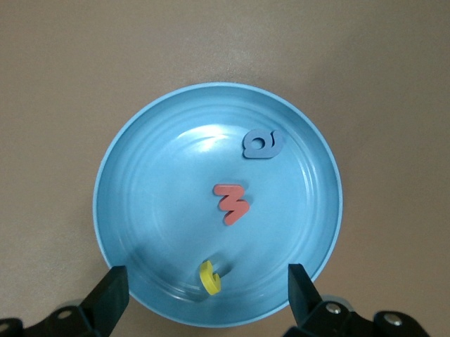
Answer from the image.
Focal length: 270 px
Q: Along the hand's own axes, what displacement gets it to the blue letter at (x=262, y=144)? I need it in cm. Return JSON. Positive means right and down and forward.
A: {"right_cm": 4.2, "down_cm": -7.3, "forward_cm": 7.7}
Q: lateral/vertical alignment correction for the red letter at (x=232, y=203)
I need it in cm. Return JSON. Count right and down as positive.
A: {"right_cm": 1.6, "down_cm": -2.3}
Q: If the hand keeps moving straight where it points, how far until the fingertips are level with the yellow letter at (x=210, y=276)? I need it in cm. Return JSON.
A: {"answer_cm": 5.3}
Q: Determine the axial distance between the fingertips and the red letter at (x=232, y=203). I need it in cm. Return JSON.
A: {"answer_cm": 6.9}
